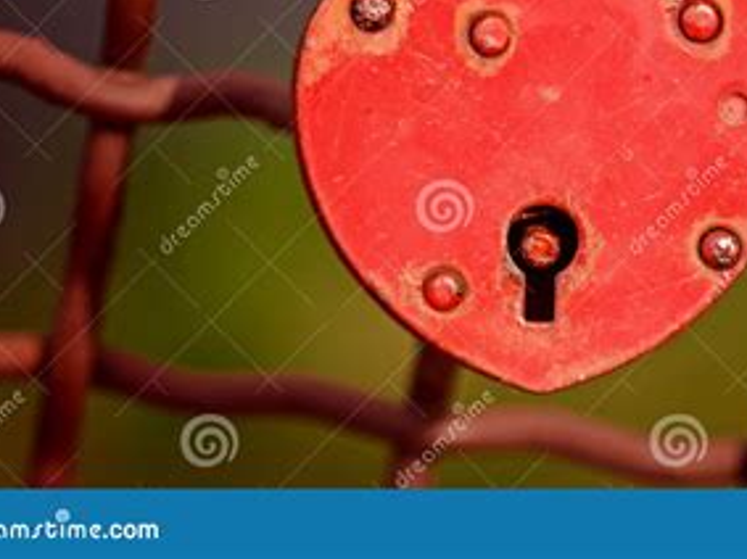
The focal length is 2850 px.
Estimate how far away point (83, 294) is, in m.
0.421
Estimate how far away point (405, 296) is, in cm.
38.5
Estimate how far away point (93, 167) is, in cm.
41.6
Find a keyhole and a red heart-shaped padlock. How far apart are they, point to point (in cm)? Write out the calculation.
Keyhole: at (542, 257), depth ≈ 38.7 cm
Red heart-shaped padlock: at (550, 90), depth ≈ 38.7 cm
Difference in the image plane ≈ 2.3 cm
Depth difference = 38.7 − 38.7 = 0.0 cm
Distance = √(difference in the image plane² + depth difference²) = √(2.3² + 0.0²) = 2.3 cm
